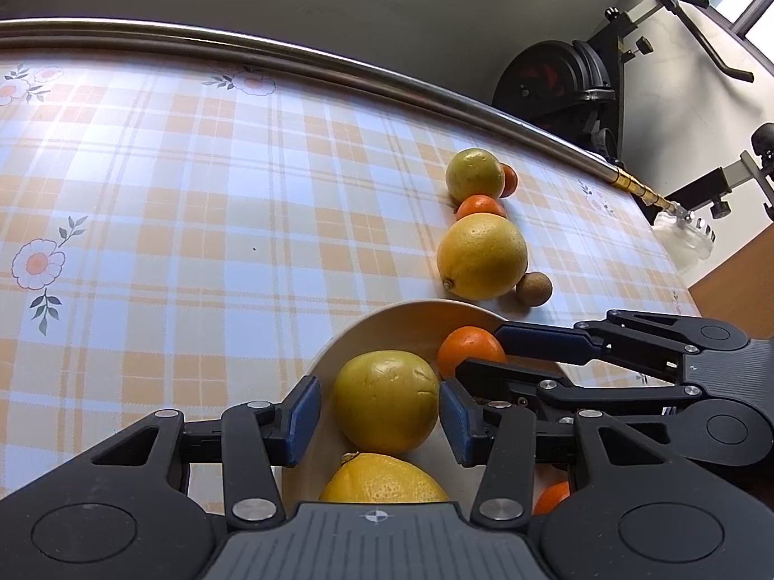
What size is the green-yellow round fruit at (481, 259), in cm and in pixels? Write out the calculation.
Real span ≈ 5.3 cm
Edge pixels: (469, 215), (493, 297)
Apparent span = √((493 − 469)² + (297 − 215)²) = 85 px
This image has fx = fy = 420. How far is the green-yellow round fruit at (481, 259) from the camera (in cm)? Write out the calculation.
Distance from the camera = focal length × real span ÷ apparent span = 420 × 5.3 ÷ 85 = 26.2 cm
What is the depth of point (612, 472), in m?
0.07
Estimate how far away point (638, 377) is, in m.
0.32
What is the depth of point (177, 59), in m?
0.29
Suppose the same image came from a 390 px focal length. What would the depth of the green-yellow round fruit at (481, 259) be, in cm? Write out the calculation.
Distance from the camera = focal length × real span ÷ apparent span = 390 × 5.3 ÷ 85 = 24.3 cm
